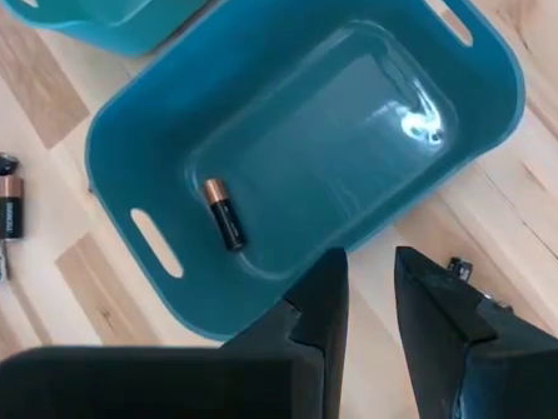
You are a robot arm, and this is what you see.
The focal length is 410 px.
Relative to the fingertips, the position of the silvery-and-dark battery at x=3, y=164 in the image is higher.
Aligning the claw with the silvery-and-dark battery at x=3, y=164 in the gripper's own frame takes 26.6cm left and 3.0cm down.
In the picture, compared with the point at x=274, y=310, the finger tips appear higher.
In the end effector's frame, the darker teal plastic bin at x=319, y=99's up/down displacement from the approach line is 2.1cm up.
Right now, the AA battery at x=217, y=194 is 18.6cm from the gripper tips.
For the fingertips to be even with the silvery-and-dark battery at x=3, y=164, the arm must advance 20.7cm.
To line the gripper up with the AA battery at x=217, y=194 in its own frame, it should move 8.7cm left and 3.8cm down.
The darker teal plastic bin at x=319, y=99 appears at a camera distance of 27.7cm.
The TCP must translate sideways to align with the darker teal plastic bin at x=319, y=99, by 1.8cm left.
